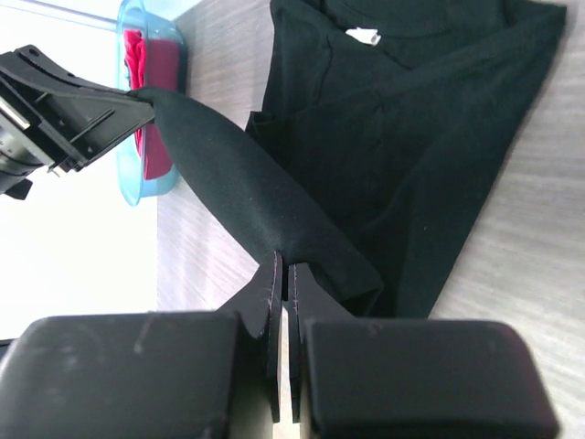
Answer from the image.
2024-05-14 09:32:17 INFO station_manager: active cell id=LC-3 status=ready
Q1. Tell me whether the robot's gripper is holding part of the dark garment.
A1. Yes, it is.

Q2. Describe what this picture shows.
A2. A robot gripper pinches a fold of a dark garment lying on a pale wood-grain surface, with another black gripper at the left and a light-blue basket holding red cloth nearby.

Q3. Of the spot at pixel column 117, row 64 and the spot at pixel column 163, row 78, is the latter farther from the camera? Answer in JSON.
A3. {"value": false}

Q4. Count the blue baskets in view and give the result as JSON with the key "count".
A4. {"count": 1}

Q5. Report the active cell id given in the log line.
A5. The active cell id is LC-3.

